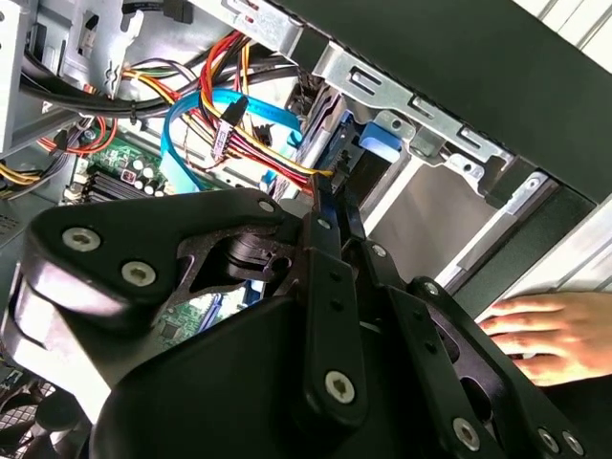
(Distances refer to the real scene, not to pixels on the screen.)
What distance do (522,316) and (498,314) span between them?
0.023m

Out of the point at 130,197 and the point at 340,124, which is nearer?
the point at 340,124

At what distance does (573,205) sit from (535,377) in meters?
0.302

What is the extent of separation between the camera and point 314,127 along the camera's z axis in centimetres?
20.7

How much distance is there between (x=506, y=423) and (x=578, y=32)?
0.999 ft

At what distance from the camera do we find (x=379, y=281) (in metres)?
0.109

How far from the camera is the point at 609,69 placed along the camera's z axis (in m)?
0.284

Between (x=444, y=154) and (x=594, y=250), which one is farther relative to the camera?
(x=594, y=250)

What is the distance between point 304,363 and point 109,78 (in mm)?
242

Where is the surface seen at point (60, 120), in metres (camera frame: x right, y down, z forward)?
(-0.167, -0.074, 0.257)

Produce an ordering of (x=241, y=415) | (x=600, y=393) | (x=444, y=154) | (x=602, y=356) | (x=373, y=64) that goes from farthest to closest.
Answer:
1. (x=600, y=393)
2. (x=602, y=356)
3. (x=444, y=154)
4. (x=373, y=64)
5. (x=241, y=415)

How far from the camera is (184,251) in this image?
0.284 ft

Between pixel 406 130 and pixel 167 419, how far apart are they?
0.130m

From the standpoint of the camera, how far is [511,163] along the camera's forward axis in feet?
0.477

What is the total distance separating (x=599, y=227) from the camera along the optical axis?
352 mm

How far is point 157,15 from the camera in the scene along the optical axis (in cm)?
26.8

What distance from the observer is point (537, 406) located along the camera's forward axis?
0.088 metres

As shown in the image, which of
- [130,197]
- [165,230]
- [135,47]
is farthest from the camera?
[130,197]

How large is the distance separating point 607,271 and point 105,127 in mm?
480

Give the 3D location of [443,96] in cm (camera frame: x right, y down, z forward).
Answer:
(4.7, -4.5, 12.8)

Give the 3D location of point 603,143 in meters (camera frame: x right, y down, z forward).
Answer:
(0.108, -0.030, 0.134)

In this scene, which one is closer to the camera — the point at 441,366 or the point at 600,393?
the point at 441,366

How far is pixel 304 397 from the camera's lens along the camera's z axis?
0.062m
